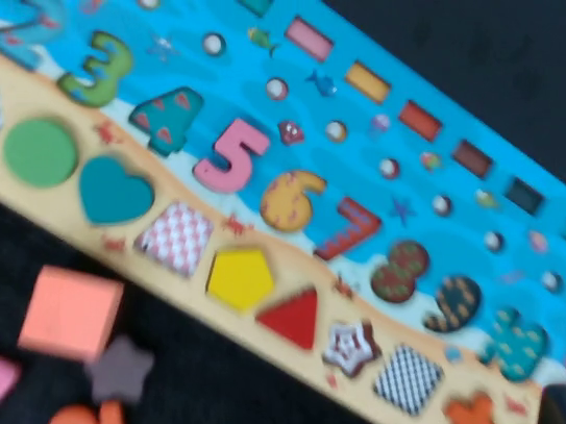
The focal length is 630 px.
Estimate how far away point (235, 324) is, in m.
0.358
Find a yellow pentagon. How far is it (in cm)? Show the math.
Pixel: (240, 280)
Endpoints: (208, 279), (272, 279)
Size in pixels = 272 - 208 = 64 px
Actual size ≈ 3.6 cm
Depth = focal length · actual size / size in pixels = 630 · 3.6 / 64 = 35.4 cm
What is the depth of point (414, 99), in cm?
37.6
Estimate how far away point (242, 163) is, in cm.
35.5
